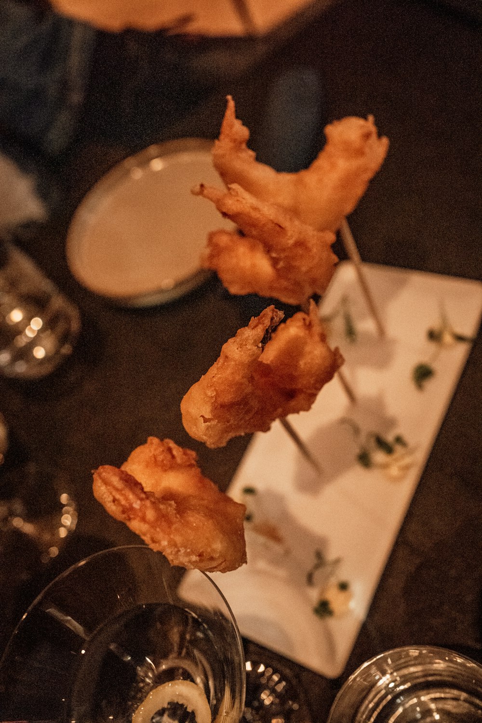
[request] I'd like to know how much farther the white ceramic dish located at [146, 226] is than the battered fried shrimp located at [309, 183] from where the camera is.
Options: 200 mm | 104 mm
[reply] 200 mm
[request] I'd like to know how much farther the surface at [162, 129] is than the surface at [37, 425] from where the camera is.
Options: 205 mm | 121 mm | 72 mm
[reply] 121 mm
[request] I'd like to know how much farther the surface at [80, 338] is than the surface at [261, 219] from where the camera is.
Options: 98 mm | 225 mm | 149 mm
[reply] 225 mm
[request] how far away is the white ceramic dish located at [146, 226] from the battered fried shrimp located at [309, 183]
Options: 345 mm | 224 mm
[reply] 224 mm
